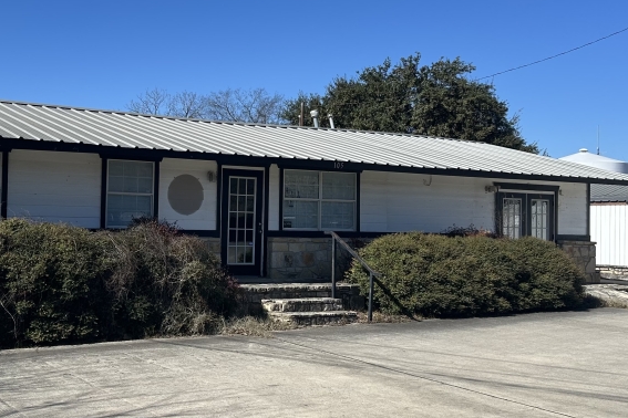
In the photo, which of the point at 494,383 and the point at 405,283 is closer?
the point at 494,383

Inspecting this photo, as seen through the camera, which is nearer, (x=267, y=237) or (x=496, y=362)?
(x=496, y=362)

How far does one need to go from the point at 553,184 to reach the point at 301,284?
8.85 metres

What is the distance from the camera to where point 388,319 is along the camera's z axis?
1367cm

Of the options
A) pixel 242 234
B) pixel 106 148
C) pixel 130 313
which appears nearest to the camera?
pixel 130 313

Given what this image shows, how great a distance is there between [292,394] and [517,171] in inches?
481

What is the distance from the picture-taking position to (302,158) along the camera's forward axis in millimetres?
14835

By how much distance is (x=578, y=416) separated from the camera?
24.1 feet

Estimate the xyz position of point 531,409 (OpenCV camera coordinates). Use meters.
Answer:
(2.00, 1.87, 7.51)

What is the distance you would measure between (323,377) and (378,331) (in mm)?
3993

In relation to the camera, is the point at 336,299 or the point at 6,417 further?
the point at 336,299

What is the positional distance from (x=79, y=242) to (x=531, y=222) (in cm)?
1267

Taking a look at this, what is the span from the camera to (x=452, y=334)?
12.3 metres

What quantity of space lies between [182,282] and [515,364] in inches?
182

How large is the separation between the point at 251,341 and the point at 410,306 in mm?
4033

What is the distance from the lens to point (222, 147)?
47.3 feet

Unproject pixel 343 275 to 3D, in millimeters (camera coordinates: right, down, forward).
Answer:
(568, 1314, 15346)

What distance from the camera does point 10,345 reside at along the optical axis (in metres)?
9.56

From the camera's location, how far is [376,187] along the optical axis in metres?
17.0

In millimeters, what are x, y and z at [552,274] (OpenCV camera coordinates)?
(4598, 1279, 15743)

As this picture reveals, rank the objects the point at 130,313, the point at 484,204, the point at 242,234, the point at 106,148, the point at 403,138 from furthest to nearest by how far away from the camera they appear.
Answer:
the point at 403,138 > the point at 484,204 > the point at 242,234 > the point at 106,148 > the point at 130,313

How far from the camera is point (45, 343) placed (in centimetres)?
974

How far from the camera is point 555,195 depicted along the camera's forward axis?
20.1 m
